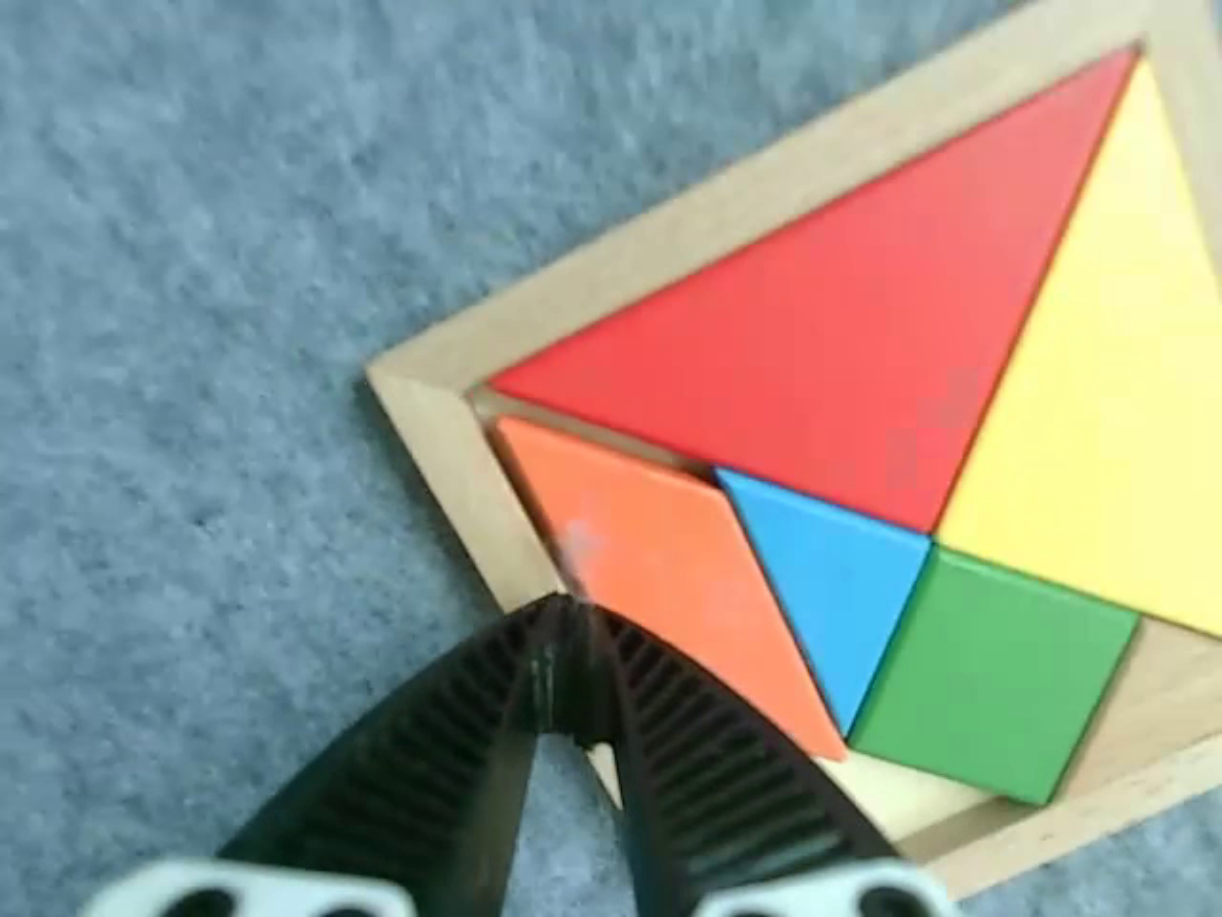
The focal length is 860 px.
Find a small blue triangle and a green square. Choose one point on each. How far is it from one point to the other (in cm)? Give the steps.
Small blue triangle: at (841, 572), depth ≈ 12.8 cm
Green square: at (991, 669), depth ≈ 13.3 cm
Offset across the image ≈ 2.9 cm
Depth offset = 13.3 - 12.8 = 0.5 cm
Total distance = √(offset across the image² + depth offset²) = √(2.9² + 0.5²) = 2.9 cm
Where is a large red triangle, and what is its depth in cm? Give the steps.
Location: (841, 323)
Opposite edges: (806, 216), (948, 491)
Apparent size = √((948 - 806)² + (491 - 216)²) = 309 px
Actual size ≈ 4.4 cm
Depth = focal length · actual size / apparent size = 860 · 4.4 / 309 = 12.2 cm
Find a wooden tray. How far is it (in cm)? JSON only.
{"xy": [764, 201], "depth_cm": 11.6}
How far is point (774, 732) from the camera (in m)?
0.096
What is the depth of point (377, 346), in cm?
12.8
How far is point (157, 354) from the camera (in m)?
0.127
